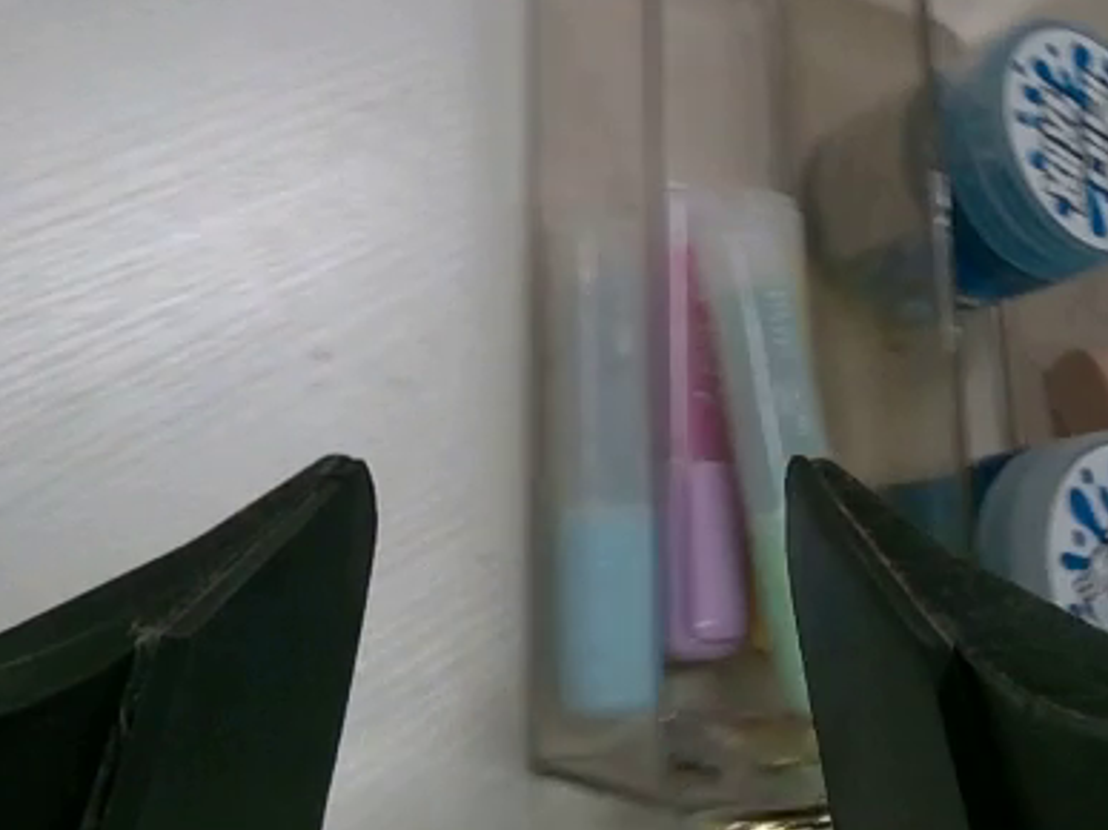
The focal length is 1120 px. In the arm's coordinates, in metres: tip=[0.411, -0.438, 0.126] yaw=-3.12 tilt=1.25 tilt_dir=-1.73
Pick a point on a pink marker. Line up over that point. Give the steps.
Pink marker: pixel (705, 485)
Spot straight below the gripper: (356, 570)
Error right in the image ~ 0.075 m
Error up in the image ~ 0.020 m
Image right, in the arm's axes = (cos(yaw), sin(yaw)) = (cos(-3.12), sin(-3.12)) = (-1.000, -0.022)
Image up, in the arm's axes = (-sin(yaw), cos(yaw)) = (0.022, -1.000)
Move = error right * image right + error up * image up = 0.075 * (-1.000, -0.022) + 0.020 * (0.022, -1.000) = (-0.075, -0.022) m
Goal = tip + move = (0.411, -0.438) + (-0.075, -0.022) = (0.336, -0.460) m
Distance to move = sqrt((-0.075)**2 + (-0.022)**2) = 0.078 m
Lined up before moving (within 0.02 m)? 0.078 >= 0.02, so no
